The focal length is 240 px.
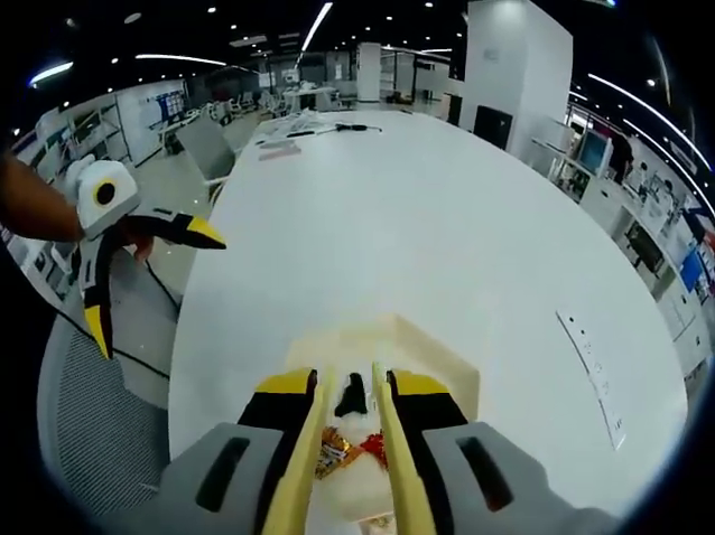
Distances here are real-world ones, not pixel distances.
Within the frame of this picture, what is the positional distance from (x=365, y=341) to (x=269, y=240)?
0.252 m

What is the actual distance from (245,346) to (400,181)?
19.44 inches

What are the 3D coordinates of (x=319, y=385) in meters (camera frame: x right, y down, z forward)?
(-0.016, 0.050, 0.090)

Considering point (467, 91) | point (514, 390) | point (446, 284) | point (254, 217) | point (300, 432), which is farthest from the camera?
point (467, 91)

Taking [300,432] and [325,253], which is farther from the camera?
[325,253]

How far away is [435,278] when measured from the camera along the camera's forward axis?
0.337 metres

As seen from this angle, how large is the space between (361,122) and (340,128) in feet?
0.698

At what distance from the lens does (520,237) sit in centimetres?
41.6

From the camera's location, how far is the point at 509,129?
6.100 feet

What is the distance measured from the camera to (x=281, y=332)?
0.272m

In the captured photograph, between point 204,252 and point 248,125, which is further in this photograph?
point 248,125

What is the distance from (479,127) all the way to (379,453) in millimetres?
2841

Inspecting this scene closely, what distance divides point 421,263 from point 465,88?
3243 mm

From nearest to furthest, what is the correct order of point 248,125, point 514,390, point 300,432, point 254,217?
point 300,432 < point 514,390 < point 254,217 < point 248,125

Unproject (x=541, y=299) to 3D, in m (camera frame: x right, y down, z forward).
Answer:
(0.307, 0.053, 0.304)

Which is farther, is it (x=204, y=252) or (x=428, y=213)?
(x=428, y=213)

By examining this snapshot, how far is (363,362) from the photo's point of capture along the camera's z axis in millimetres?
242

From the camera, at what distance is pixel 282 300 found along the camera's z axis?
306 mm

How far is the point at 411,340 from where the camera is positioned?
24.4 centimetres

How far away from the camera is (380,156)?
68.3 centimetres

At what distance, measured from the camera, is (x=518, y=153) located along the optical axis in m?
1.985

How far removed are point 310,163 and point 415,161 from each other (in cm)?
31.3

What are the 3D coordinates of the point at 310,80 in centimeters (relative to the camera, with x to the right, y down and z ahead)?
(-115.3, -473.6, 450.3)
